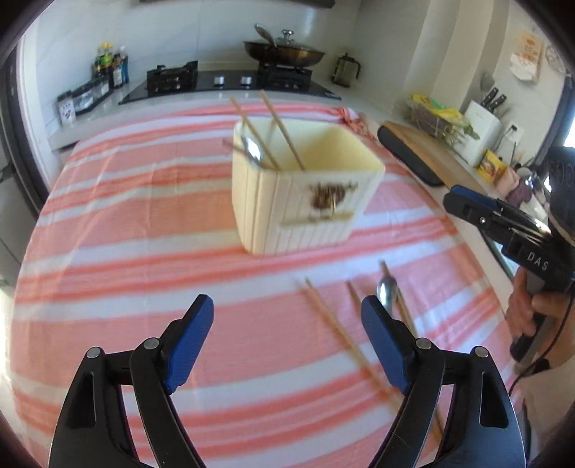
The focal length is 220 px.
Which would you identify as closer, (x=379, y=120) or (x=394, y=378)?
(x=394, y=378)

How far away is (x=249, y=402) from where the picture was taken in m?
0.164

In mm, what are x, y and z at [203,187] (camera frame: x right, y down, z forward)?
(-134, -74, 333)

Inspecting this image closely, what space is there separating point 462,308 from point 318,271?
263mm

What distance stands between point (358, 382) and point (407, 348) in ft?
0.558

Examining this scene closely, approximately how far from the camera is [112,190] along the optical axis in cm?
29.4

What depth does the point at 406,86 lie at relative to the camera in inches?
25.73

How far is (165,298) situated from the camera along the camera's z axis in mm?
212

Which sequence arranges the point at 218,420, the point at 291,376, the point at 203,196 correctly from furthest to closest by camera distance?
the point at 203,196
the point at 291,376
the point at 218,420

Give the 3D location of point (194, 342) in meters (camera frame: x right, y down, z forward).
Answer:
(-0.040, 0.046, 0.082)

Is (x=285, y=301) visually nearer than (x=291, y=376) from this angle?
No

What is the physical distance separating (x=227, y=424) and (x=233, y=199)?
0.910ft

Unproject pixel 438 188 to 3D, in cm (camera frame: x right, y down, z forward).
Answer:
(34.7, -10.7, 42.1)

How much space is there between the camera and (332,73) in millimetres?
962

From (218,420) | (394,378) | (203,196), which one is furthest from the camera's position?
(203,196)

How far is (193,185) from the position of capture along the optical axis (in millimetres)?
333

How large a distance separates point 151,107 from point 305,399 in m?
0.667

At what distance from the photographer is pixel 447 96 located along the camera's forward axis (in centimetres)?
61.8

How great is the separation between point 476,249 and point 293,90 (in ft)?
2.307

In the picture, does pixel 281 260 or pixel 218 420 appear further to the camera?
pixel 281 260

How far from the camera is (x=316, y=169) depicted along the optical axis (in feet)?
1.081

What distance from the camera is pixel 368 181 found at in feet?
0.744

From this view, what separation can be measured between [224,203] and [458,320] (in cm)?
41.1
